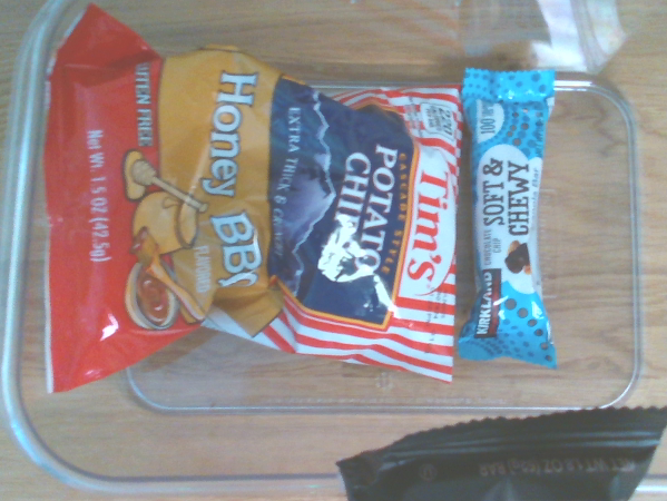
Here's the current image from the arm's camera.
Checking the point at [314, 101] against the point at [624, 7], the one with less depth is the point at [314, 101].
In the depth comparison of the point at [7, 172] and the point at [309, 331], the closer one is the point at [309, 331].
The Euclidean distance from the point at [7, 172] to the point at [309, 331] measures one hundred sixty-one millimetres.
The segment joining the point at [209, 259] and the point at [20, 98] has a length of one hundred thirty-one millimetres.
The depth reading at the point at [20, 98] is three hundred nine millimetres.
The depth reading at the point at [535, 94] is three hundred five millimetres.
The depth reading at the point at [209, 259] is two hundred fifty-five millimetres.
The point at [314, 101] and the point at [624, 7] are one hundred seventy-seven millimetres apart.
